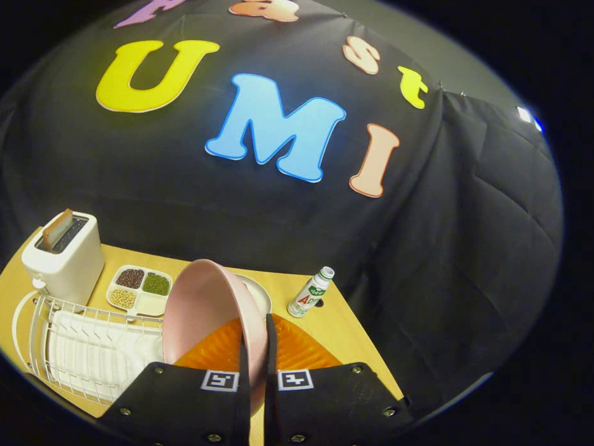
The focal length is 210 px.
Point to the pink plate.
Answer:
[205, 315]

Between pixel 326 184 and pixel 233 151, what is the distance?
0.313 meters

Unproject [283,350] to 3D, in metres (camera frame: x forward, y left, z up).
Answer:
(0.088, 0.004, -0.075)

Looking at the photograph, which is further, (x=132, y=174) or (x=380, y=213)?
(x=380, y=213)

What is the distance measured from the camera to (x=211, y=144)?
484 mm

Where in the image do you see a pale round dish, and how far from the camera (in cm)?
(259, 292), 57.0 cm

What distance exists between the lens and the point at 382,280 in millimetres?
896

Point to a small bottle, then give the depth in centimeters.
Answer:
(310, 292), 51.4 centimeters

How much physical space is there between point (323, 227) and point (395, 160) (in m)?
0.424

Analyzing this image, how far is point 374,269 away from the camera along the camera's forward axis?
94.2 cm

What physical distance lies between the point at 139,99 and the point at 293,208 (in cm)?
60.6

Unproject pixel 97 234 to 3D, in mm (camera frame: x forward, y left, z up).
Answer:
(329, 473, -23)

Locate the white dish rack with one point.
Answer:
[90,353]

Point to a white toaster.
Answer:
(65,257)

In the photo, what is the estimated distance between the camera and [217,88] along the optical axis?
412 millimetres

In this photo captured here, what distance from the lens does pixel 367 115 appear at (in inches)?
23.61

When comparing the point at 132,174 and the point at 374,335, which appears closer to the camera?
the point at 132,174

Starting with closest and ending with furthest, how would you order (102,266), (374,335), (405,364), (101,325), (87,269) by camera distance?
(101,325) → (87,269) → (102,266) → (405,364) → (374,335)

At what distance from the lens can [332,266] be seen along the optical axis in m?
0.870

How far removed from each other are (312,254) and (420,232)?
0.496 metres

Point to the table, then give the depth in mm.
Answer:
[332,320], 597 mm

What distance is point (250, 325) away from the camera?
0.101m

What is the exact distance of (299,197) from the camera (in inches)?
25.81
